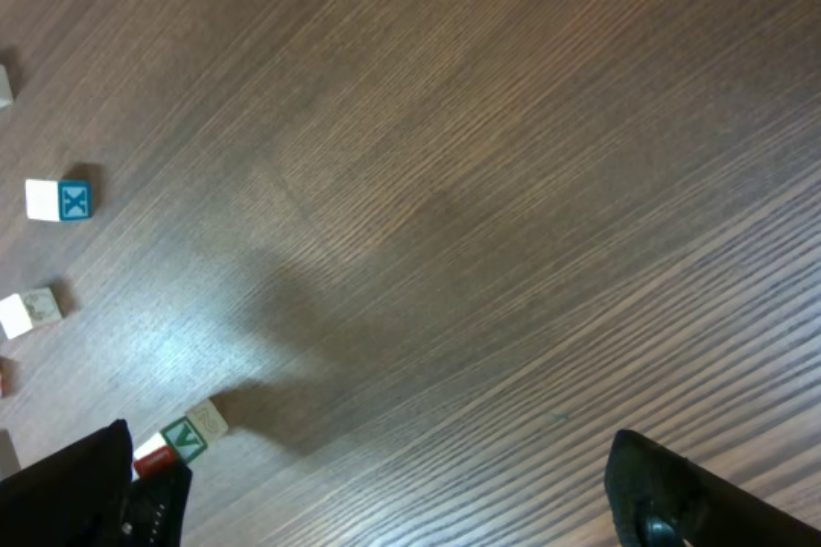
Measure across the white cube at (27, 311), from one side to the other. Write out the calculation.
Real size ≈ 3.0 cm
Edges: (21, 293), (34, 329)
Size in the image = √((34 − 21)² + (329 − 293)²) = 38 px
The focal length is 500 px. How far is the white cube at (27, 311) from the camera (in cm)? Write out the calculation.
Distance from the camera = focal length × real size / size in the image = 500 × 3.0 / 38 = 39.5 cm
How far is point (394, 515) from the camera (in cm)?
35.5
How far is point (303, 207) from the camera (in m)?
0.340
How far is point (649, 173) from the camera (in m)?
0.279
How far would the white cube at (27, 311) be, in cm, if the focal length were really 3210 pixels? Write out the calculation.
Distance from the camera = focal length × real size / size in the image = 3210 × 3.0 / 38 = 253.4 cm
